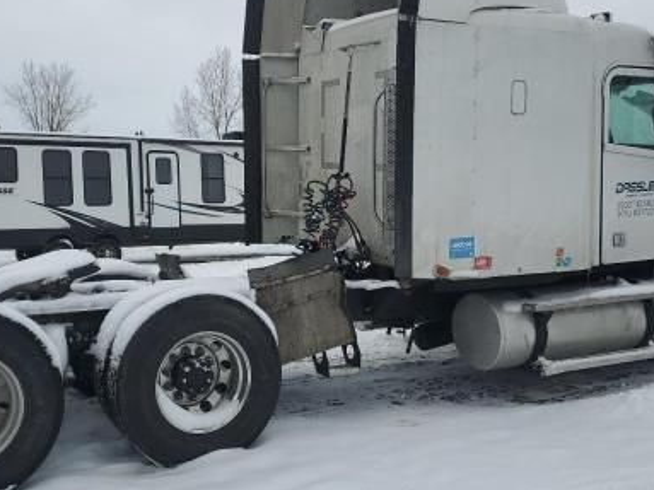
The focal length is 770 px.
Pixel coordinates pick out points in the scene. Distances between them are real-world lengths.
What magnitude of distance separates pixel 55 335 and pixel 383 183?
9.57 feet

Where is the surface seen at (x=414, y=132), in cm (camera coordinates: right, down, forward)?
(64, -83, 572)

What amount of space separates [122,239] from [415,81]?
13073mm

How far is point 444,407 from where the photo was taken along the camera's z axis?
6331 millimetres

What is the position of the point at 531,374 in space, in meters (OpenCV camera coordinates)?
(1.96, 1.24, 7.46)

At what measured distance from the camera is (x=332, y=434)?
5.46 meters

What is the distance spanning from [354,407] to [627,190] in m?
3.00

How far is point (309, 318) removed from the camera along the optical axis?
5.64 metres

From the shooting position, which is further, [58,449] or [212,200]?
[212,200]

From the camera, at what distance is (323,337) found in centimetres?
568

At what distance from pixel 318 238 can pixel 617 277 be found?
277 cm

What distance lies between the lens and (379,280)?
6576 mm

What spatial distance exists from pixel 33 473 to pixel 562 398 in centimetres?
421

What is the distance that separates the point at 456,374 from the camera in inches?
296

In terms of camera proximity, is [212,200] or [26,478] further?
[212,200]

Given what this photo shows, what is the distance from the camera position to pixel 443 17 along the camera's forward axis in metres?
5.77

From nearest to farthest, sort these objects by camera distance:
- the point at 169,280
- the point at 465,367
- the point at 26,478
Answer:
the point at 26,478 → the point at 169,280 → the point at 465,367

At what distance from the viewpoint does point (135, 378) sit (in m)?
4.65

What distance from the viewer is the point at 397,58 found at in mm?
5672

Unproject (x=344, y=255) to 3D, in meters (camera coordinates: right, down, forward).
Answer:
(0.15, 0.09, 6.76)

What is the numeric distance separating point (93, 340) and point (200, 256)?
117cm

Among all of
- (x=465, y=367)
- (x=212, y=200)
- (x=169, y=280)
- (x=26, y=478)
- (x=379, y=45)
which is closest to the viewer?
(x=26, y=478)

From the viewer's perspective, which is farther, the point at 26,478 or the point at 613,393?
the point at 613,393
